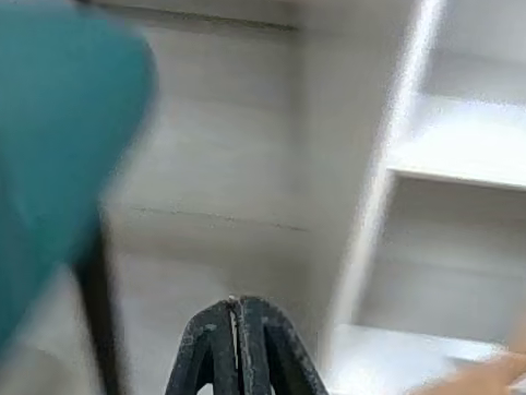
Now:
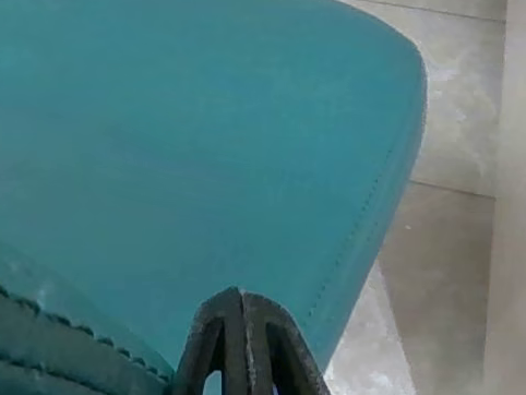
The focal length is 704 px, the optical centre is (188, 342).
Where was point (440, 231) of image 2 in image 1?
[268, 256]
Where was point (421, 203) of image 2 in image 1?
[251, 237]
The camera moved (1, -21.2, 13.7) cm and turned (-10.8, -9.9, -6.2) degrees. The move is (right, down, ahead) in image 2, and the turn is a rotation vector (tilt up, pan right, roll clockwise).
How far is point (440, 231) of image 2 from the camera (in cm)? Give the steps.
In image 1: (268, 256)
Lens distortion: small
Corrected for the turn = (268, 256) rotated by (10.8, 9.9, 6.2) degrees = (419, 127)
Shift in y = 127 - 231 = -104 px
Pixels from centre = 127 - 342 = -215 px
Depth = (focal length * move down - pixels from centre * move ahead) / shift = (704 * (-21.2) - (-215) * 13.7) / (-104) = (-14924.8 - (-2945.5)) / (-104) = -11979.3 / (-104) = 115.2 cm
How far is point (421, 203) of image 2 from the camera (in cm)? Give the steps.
In image 1: (251, 237)
Lens distortion: small
Corrected for the turn = (251, 237) rotated by (10.8, 9.9, 6.2) degrees = (403, 105)
Shift in y = 105 - 203 = -98 px
Pixels from centre = 105 - 342 = -237 px
Depth = (focal length * move down - pixels from centre * move ahead) / shift = (704 * (-21.2) - (-237) * 13.7) / (-98) = (-14924.8 - (-3246.9)) / (-98) = -11677.9 / (-98) = 119.2 cm
